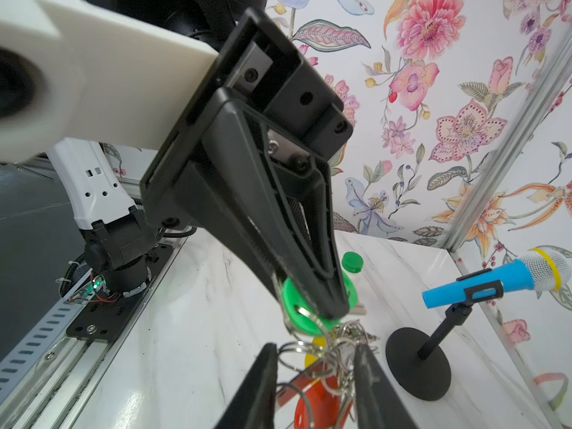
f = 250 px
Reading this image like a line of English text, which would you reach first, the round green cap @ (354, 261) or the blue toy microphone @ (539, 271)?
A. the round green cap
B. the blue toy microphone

A. the round green cap

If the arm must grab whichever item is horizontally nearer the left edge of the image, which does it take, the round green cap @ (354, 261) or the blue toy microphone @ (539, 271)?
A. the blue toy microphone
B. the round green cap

B. the round green cap

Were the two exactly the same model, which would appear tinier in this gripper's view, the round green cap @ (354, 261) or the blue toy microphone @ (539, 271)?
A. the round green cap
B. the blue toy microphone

A. the round green cap

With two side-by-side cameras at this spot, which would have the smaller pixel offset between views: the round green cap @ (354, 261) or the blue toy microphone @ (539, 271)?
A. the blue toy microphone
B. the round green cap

B. the round green cap

